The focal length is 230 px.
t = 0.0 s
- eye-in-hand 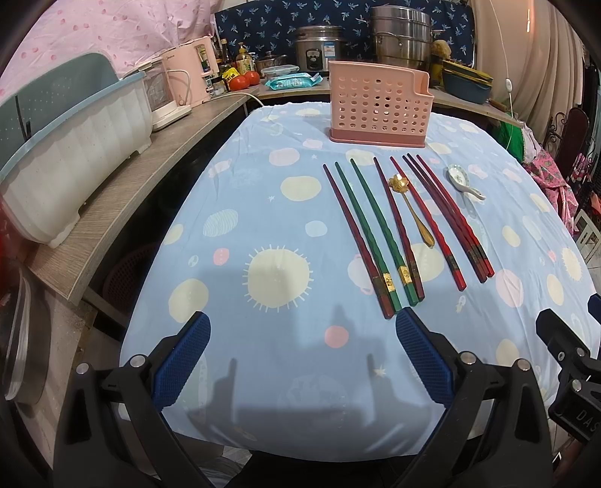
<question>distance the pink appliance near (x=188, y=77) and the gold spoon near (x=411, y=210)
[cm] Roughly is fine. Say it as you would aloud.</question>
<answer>sixty-nine centimetres</answer>
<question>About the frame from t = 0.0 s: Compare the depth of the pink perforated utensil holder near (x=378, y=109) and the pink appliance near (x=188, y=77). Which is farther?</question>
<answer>the pink appliance</answer>
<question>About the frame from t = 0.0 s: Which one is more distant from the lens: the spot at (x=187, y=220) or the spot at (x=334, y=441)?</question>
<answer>the spot at (x=187, y=220)</answer>
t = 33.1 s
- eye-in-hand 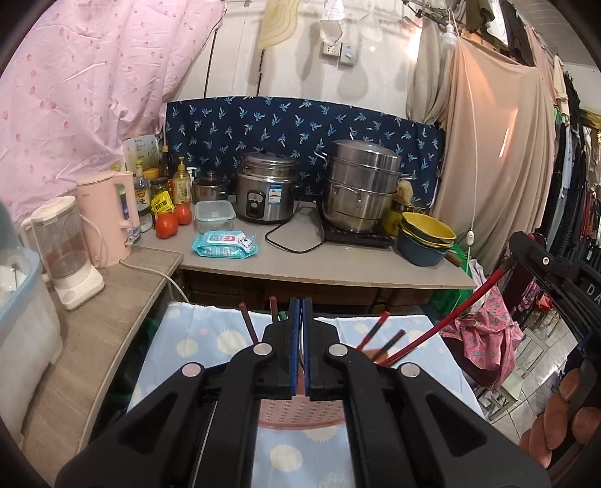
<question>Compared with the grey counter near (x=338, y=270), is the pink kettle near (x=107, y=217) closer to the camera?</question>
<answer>yes</answer>
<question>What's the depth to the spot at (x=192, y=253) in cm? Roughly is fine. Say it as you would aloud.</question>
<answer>sixty-five centimetres</answer>
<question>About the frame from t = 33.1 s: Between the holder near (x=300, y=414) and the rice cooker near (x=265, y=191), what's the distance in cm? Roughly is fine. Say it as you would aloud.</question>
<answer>seventy-two centimetres</answer>
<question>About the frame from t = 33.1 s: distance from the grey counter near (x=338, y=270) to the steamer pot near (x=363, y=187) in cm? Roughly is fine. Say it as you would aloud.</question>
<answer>twenty-nine centimetres</answer>
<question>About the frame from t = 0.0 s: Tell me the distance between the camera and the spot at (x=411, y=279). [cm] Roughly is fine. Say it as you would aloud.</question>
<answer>twenty centimetres</answer>
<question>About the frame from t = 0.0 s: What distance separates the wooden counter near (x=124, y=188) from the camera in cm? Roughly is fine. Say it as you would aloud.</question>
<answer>twenty-nine centimetres</answer>
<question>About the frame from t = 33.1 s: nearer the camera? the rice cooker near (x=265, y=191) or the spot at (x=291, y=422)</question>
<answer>the spot at (x=291, y=422)</answer>
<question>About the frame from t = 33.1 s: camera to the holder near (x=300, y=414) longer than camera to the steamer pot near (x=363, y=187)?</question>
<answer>no</answer>
